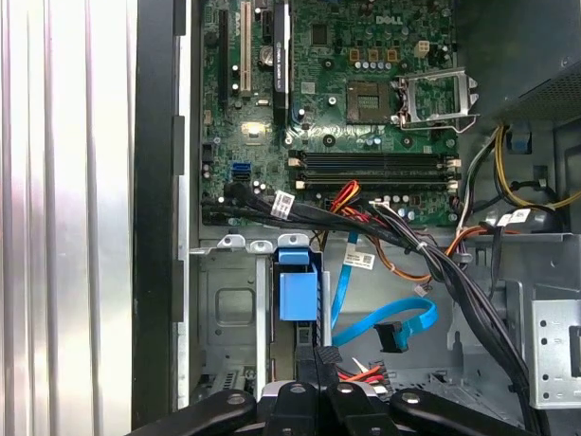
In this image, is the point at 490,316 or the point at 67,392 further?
the point at 67,392

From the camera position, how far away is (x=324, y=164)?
347mm

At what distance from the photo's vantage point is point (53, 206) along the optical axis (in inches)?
14.13

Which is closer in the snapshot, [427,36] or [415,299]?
[415,299]

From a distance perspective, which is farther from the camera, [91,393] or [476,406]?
[91,393]

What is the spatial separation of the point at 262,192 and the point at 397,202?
0.417 ft

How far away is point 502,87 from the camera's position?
11.95 inches

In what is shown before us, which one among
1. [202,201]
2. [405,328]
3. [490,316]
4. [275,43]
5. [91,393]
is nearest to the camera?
[405,328]

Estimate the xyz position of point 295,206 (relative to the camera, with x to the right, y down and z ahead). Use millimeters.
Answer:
(4, -9, 279)

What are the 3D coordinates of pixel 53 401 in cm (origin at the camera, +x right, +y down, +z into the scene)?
(-22.3, 17.3, 34.9)

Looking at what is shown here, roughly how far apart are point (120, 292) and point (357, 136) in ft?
0.887

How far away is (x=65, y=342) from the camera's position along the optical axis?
1.157 feet

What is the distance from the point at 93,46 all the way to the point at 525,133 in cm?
44.0

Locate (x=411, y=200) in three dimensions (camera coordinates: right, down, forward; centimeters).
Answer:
(11.3, -1.6, 35.1)

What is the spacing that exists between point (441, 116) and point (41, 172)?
1.258 ft

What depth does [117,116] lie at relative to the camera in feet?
1.201

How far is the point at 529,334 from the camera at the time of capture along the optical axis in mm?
216

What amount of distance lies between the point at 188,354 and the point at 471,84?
1.066 ft

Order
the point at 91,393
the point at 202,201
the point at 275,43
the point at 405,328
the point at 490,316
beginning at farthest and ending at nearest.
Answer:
the point at 91,393 > the point at 202,201 > the point at 275,43 > the point at 490,316 > the point at 405,328

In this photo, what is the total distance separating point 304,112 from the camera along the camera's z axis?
352mm

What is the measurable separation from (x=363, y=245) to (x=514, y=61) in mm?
186

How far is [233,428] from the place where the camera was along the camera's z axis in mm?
100

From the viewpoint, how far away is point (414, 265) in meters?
0.367
